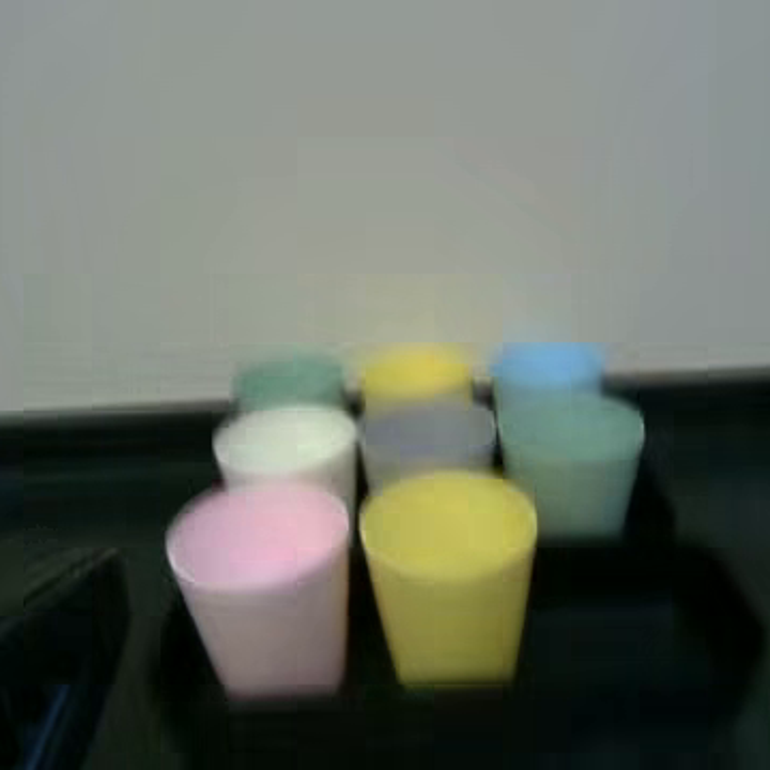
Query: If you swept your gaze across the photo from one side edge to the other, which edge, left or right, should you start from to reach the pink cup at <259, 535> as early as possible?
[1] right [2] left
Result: 2
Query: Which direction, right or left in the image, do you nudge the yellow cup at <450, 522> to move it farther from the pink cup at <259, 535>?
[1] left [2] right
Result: 2
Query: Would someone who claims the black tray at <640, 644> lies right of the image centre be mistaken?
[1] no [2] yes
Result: 1
